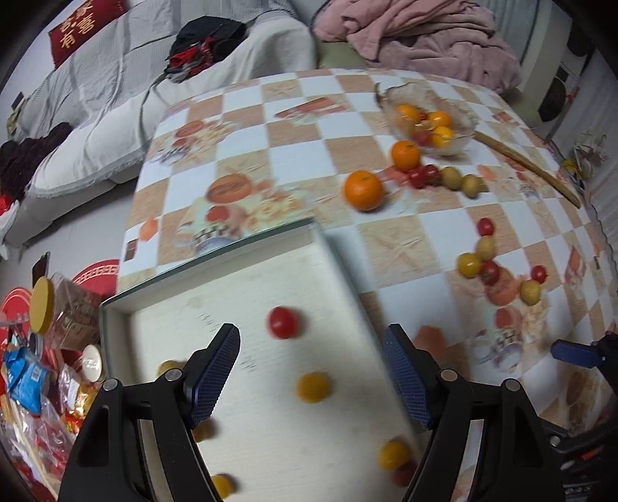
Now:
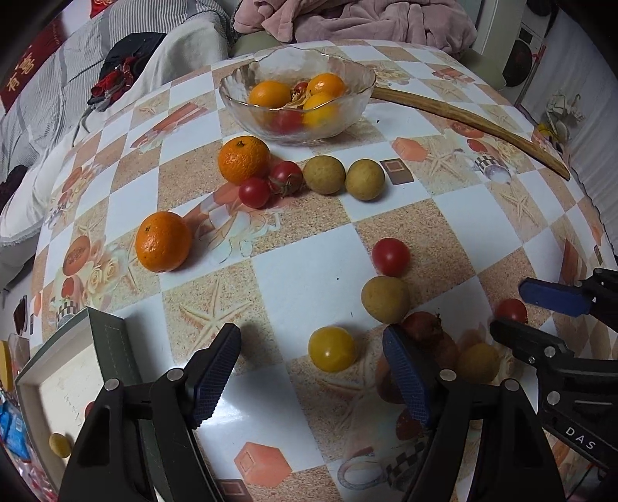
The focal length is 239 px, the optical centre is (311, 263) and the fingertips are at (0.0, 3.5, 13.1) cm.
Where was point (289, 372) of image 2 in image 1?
[445, 278]
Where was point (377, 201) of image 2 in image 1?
[475, 199]
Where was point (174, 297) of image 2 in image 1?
[367, 229]
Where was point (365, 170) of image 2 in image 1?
[473, 180]
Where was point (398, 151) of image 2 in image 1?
[480, 172]
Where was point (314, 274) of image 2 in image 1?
[451, 229]
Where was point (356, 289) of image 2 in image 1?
[471, 241]
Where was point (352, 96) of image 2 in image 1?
[467, 136]
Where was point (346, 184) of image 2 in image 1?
[463, 186]
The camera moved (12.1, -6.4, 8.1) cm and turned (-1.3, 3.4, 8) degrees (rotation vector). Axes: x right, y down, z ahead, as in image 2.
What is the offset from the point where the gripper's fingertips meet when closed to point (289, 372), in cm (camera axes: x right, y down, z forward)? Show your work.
Match in image 1: (445, 278)
Lens distortion: too large to triangulate
Estimated depth ≈ 11.6 cm
Right of the camera ≈ -1.2 cm
Down from the camera ≈ 5.7 cm
From the fingertips = (right, down, depth) − fingertips = (-1.2, 5.7, 11.6) − (0.0, 3.5, 13.1) = (-1.2, 2.2, -1.5) cm
Between the fingers? maybe
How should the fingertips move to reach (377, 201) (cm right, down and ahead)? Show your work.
Match in image 1: (475, 199)
Lens distortion: too large to triangulate
Estimated depth ≈ 15.3 cm
Right of the camera ≈ 4.5 cm
Down from the camera ≈ -4.2 cm
From the fingertips = (right, down, depth) − fingertips = (4.5, -4.2, 15.3) − (0.0, 3.5, 13.1) = (4.5, -7.7, 2.2) cm
Between the fingers? no
